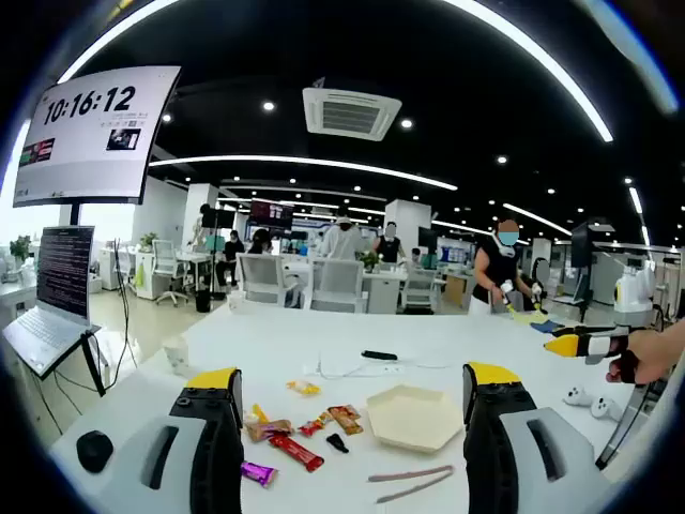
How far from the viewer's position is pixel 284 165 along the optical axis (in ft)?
14.946

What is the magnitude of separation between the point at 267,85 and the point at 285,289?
2346mm

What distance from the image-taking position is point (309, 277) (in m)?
1.899

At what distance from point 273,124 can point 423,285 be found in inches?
130.61

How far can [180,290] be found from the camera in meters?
3.190

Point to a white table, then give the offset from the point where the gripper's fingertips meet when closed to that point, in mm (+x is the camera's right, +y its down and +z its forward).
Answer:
(321,343), offset (-91, 235, 653)

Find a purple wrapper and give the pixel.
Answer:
(258, 472)

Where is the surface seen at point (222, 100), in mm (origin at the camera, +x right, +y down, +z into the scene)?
(-1647, -2145, 2051)

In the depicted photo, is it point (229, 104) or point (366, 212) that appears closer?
point (229, 104)

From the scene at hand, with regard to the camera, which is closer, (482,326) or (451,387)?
(451,387)

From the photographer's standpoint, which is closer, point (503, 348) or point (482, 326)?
point (503, 348)

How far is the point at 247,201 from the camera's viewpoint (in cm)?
572.5

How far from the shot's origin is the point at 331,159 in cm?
398.4

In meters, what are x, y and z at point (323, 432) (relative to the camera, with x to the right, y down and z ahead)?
(-0.045, 0.321, 0.344)

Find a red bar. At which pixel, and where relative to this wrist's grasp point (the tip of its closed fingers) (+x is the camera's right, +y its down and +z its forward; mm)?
[297, 452], offset (-81, 260, 146)

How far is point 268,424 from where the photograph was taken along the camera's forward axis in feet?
1.056

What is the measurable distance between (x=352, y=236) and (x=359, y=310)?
90.0cm

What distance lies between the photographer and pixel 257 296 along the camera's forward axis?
2.069 m

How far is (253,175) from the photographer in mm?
5136

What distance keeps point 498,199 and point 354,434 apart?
5733 millimetres

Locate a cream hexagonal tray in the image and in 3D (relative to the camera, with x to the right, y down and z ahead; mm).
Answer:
(413, 417), at (143, 332, 395)
